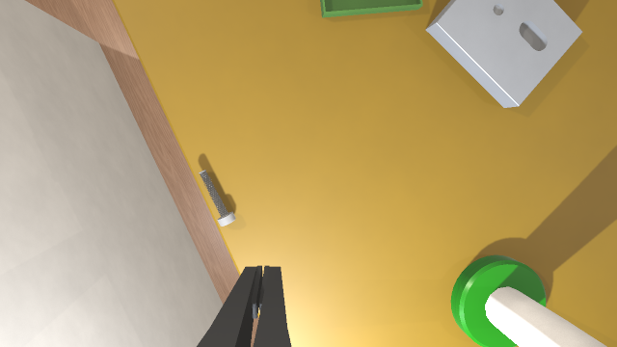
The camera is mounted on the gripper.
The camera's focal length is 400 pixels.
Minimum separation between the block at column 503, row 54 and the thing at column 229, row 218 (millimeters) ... 237 millimetres
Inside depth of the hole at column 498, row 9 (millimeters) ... 4 millimetres
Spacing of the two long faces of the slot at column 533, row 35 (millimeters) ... 16 millimetres
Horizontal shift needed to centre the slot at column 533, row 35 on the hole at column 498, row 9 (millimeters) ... 41 millimetres
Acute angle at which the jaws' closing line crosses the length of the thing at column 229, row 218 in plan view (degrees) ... 65°
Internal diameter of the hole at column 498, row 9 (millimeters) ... 10 millimetres
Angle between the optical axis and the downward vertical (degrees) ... 9°
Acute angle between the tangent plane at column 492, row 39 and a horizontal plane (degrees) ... 0°
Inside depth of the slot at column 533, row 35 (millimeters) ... 9 millimetres
